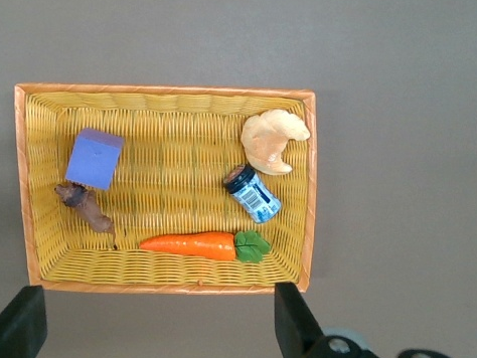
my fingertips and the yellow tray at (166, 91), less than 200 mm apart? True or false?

false

